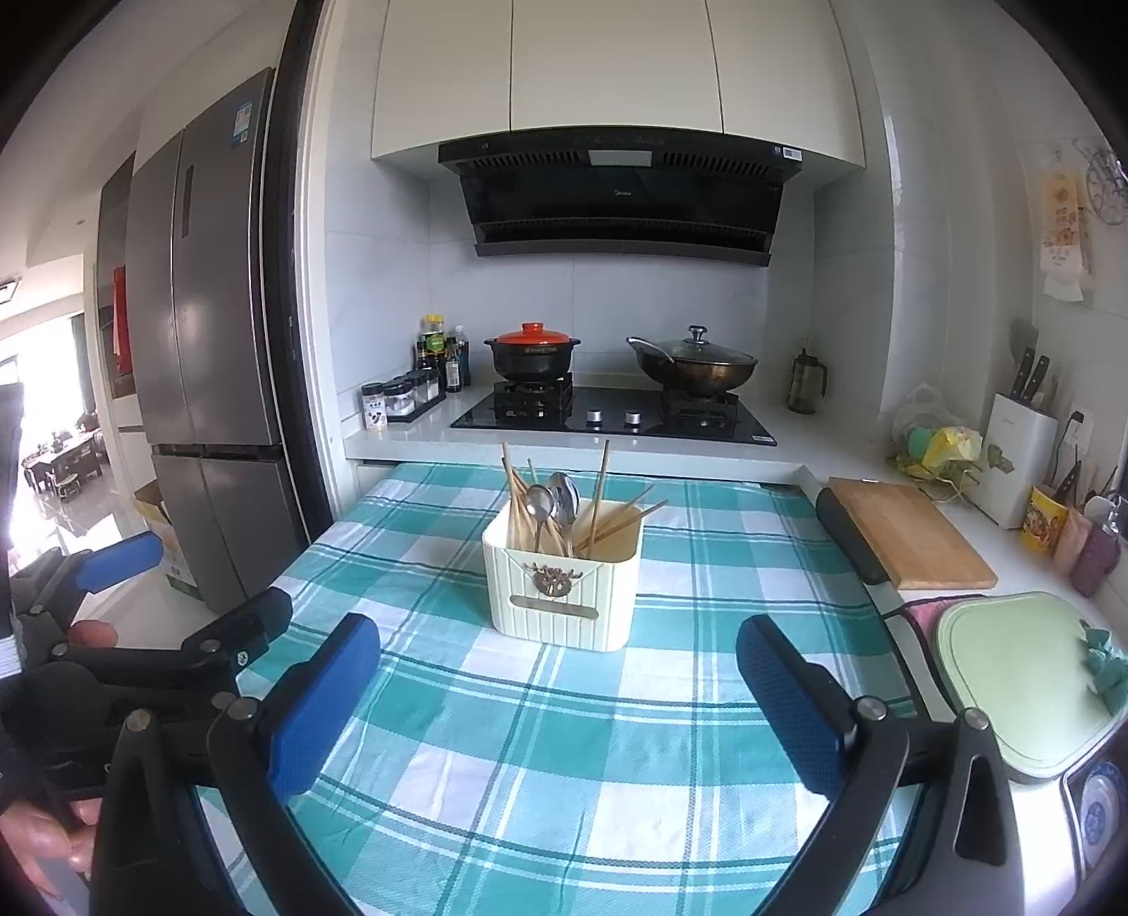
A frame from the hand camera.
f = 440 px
After flipping this image so left swaps with right, is the fridge near (233, 506) on the right or left?
=> right
Would a small pan to the left move the fridge near (233, 506) closer to the edge of the picture?
=> no
